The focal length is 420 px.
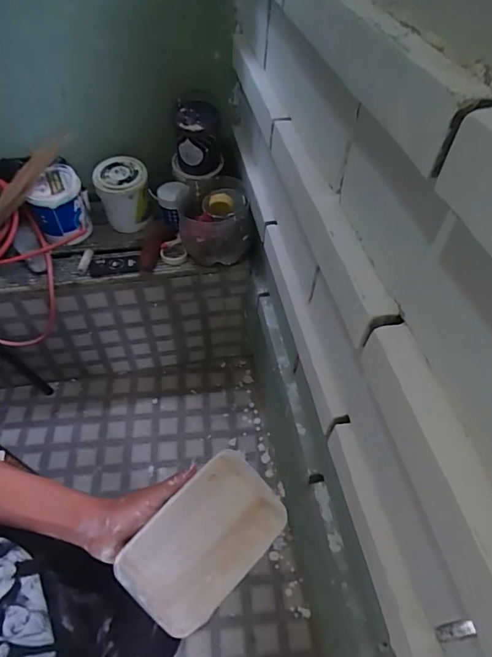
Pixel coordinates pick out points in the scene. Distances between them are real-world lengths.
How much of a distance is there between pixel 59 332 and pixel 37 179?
50.8cm

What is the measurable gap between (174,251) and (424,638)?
1168mm

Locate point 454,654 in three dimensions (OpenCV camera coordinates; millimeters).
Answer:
(274, 428, 546)

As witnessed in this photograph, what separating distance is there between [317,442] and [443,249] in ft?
2.187

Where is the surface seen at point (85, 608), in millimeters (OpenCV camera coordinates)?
(-176, 308, 456)

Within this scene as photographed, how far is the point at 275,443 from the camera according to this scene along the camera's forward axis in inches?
63.16

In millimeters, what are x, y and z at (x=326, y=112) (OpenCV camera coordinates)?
(181, -488, 941)

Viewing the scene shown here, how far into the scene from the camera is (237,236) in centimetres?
129.4

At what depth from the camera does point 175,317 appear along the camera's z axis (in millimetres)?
1536

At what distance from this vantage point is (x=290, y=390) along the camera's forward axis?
1.148 m

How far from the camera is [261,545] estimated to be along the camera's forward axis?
474 mm

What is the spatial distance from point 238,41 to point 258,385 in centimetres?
118.7

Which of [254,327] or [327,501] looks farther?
[254,327]

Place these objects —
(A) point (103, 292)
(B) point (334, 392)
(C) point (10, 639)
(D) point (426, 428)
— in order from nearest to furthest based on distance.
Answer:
(C) point (10, 639)
(D) point (426, 428)
(B) point (334, 392)
(A) point (103, 292)

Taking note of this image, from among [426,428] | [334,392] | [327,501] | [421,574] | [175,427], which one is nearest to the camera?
[426,428]

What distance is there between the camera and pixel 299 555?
4.454 ft

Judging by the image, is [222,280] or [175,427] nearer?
[222,280]

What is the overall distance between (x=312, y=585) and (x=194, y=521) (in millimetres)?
1031

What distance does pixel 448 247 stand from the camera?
1.526 feet

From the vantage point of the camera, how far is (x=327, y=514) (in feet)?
3.090

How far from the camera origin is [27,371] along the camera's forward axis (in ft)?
4.864

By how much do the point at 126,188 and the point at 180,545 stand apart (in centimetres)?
115.2

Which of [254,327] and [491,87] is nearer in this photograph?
[491,87]
